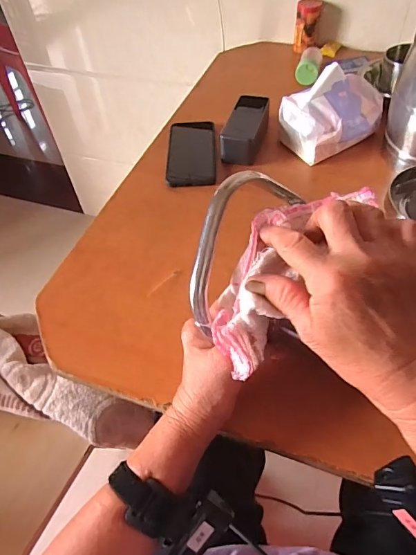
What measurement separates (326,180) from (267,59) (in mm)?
410

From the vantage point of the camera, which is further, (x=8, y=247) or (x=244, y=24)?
(x=8, y=247)

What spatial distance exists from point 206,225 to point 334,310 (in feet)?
0.423

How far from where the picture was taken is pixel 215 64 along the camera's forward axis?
85.6 centimetres

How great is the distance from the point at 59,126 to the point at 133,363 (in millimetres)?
1083

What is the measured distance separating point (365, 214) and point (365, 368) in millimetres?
110

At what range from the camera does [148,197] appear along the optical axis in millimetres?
589

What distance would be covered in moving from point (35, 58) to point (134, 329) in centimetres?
220.6

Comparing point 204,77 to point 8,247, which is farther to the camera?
point 8,247

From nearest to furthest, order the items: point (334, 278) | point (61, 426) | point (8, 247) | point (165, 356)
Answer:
point (334, 278)
point (165, 356)
point (61, 426)
point (8, 247)

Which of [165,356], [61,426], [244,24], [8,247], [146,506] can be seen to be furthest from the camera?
[8,247]

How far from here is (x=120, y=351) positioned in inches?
17.39

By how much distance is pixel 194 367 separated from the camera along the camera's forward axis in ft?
1.149

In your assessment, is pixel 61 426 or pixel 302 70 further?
pixel 302 70

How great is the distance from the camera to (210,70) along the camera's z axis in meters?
0.840

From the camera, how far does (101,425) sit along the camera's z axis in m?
0.620

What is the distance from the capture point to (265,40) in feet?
2.954

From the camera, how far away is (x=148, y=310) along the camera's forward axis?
476 mm

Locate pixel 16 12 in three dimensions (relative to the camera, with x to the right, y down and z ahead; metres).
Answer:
(-0.944, -1.304, 1.960)

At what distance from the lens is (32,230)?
1.441 m

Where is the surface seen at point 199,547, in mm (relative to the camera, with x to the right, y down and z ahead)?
(-7, 226, 334)

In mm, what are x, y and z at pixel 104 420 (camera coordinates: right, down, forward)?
(-162, 224, 624)

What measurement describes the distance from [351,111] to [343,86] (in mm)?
44
